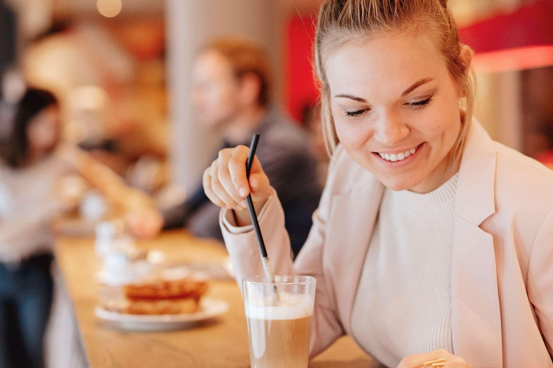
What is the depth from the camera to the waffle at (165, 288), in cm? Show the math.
Opposite edges: (123, 289), (207, 288)
Actual size across the line of sight: about 21.2 cm
Size in the image = sqrt((207 - 123)^2 + (289 - 288)^2) = 84 px
Focal length: about 760 px
Depth = focal length * actual size / size in the image = 760 * 21.2 / 84 = 191.8 cm
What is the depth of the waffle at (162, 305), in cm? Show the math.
Opposite edges: (126, 308), (198, 305)
Actual size across the line of sight: about 17.8 cm
Size in the image = sqrt((198 - 126)^2 + (308 - 305)^2) = 72 px
Depth = focal length * actual size / size in the image = 760 * 17.8 / 72 = 187.9 cm
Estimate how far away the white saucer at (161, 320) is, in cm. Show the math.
Opposite edges: (98, 317), (228, 306)
Actual size across the line of sight: about 31.8 cm
Size in the image = sqrt((228 - 98)^2 + (317 - 306)^2) = 130 px
Depth = focal length * actual size / size in the image = 760 * 31.8 / 130 = 185.9 cm
